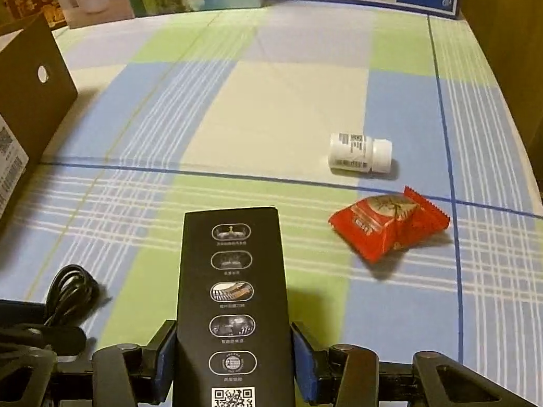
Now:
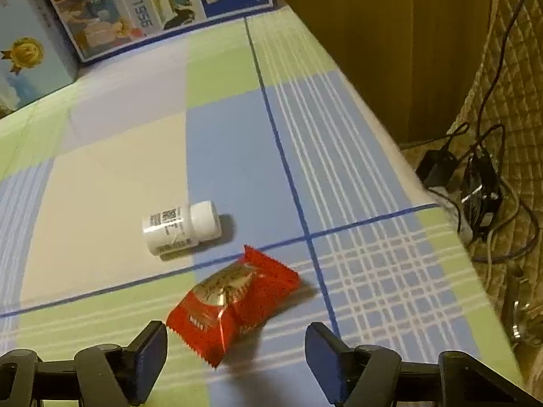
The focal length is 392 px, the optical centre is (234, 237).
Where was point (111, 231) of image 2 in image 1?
[287, 135]
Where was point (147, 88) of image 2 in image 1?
[334, 38]
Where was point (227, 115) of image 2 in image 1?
[405, 86]
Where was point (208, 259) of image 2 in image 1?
[372, 186]
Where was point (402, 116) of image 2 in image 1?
hidden
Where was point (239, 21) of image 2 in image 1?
[423, 16]
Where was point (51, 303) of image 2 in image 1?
[214, 173]
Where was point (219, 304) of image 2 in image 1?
[389, 215]
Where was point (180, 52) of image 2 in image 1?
[368, 20]
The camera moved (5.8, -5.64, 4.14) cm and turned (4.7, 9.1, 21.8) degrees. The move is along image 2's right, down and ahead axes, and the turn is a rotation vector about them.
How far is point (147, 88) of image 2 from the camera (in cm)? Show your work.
Match in image 1: (334, 38)
Lens distortion: too large to triangulate
Depth ≈ 39.7 cm
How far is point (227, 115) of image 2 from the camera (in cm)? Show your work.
Match in image 1: (405, 86)
Lens distortion: too large to triangulate
Depth ≈ 33.4 cm
